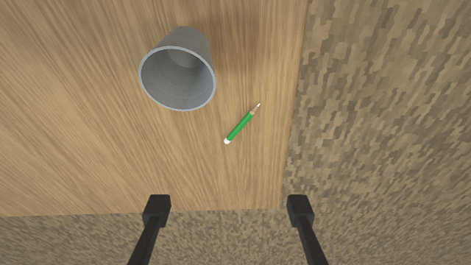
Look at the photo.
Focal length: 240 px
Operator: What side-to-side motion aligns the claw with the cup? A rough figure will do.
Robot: Left 70 mm
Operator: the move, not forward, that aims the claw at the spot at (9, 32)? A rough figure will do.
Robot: Left 281 mm; up 71 mm
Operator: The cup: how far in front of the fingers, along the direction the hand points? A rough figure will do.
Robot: 228 mm
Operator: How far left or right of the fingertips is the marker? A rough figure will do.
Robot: Right 18 mm
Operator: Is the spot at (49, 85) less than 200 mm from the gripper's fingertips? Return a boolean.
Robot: False
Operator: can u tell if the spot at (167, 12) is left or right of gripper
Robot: Left
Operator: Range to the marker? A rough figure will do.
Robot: 407 mm
